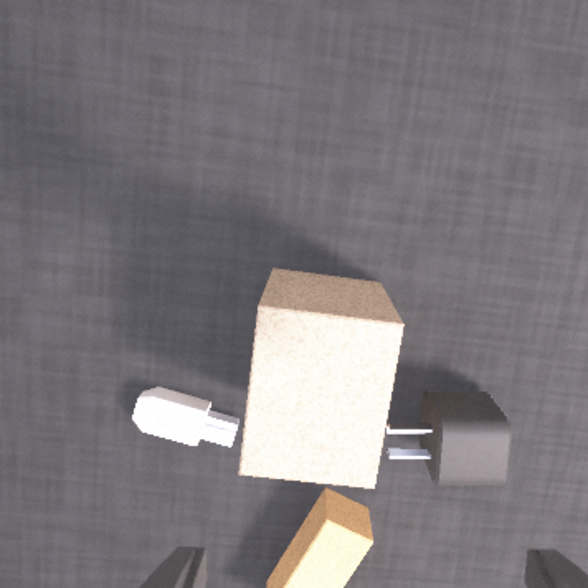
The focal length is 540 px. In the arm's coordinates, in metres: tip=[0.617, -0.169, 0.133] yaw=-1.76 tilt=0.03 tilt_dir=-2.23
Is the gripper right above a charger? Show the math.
Charger: at (459, 438)
Where the gripper would land: (349, 431)
Error right in the picture ≈ 0.048 m
Error up in the picture ≈ -0.019 m
Picture right, in the arm's axes = (cos(yaw), sin(yaw)) = (cos(-1.76), sin(-1.76)) = (-0.188, -0.982)
Picture up, in the arm's axes = (-sin(yaw), cos(yaw)) = (0.982, -0.188)
Move = error right × picture right + error up × picture up = 0.048 × (-0.188, -0.982) + (-0.019) × (0.982, -0.188) = (-0.028, -0.044) m
Goal = tip + move = (0.617, -0.169) + (-0.028, -0.044) = (0.589, -0.213) m
Length of the move = √((-0.028)² + (-0.044)²) = 0.052 m
Lined up (within 0.02 m)? 0.052 ≥ 0.02, so no
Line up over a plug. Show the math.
Plug: at (182, 418)
Where the gripper would land: (349, 431)
Error right in the picture ≈ -0.071 m
Error up in the picture ≈ -0.022 m, ignoring height (the point only appears above the landing spot because of the viewpoint)
Picture right, in the arm's axes = (cos(yaw), sin(yaw)) = (cos(-1.76), sin(-1.76)) = (-0.188, -0.982)
Picture up, in the arm's axes = (-sin(yaw), cos(yaw)) = (0.982, -0.188)
Move = error right × picture right + error up × picture up = -0.071 × (-0.188, -0.982) + (-0.022) × (0.982, -0.188) = (-0.008, 0.074) m
Goal = tip + move = (0.617, -0.169) + (-0.008, 0.074) = (0.609, -0.095) m
Length of the move = √((-0.008)² + 0.074²) = 0.074 m
Lined up before moving (within 0.02 m)? 0.074 ≥ 0.02, so no
